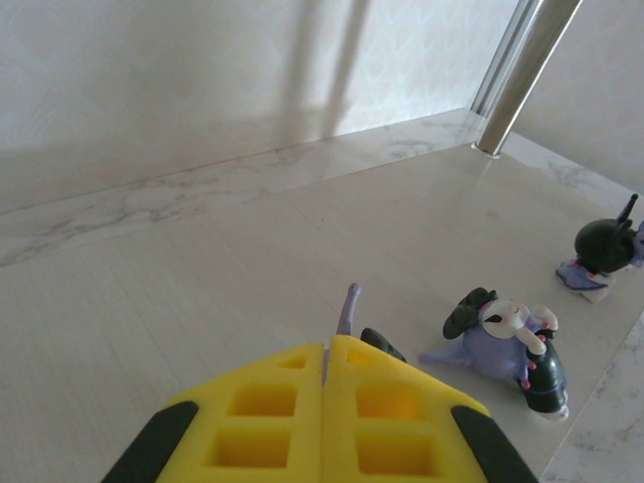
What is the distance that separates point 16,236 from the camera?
0.268 metres

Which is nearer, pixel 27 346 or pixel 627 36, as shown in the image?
pixel 27 346

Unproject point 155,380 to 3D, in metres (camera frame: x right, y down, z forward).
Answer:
(-0.062, 0.053, 0.146)

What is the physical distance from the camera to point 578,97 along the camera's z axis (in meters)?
0.647

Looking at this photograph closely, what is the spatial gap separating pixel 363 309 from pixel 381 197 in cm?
11.0

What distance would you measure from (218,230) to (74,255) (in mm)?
70

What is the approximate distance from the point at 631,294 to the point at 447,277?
0.441ft

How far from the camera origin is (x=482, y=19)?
0.587m

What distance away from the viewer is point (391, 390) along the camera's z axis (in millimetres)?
69

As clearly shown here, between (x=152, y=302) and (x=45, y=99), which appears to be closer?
(x=152, y=302)

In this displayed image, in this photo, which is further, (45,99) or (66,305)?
(45,99)

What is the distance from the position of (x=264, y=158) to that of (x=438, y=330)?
0.943 ft

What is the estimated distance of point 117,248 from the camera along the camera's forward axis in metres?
0.193

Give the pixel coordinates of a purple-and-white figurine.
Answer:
[348, 308]

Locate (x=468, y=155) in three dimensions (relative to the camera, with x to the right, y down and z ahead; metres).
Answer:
(0.142, -0.081, 0.378)

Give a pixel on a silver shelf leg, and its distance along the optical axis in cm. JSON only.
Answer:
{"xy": [523, 69], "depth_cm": 34.3}

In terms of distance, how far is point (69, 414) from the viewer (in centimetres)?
13.1

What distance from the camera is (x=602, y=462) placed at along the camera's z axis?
232 millimetres

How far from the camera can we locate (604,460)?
0.233 meters
